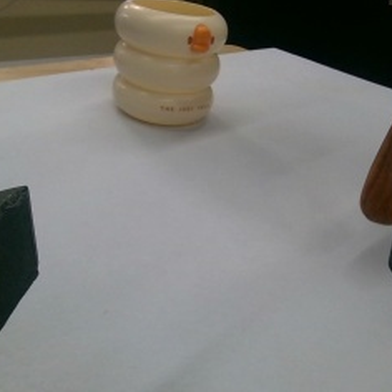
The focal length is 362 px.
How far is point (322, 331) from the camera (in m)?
0.18
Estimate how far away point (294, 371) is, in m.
0.17
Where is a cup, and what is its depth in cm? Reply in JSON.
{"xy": [172, 59], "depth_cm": 31.4}
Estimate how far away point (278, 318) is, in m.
0.19
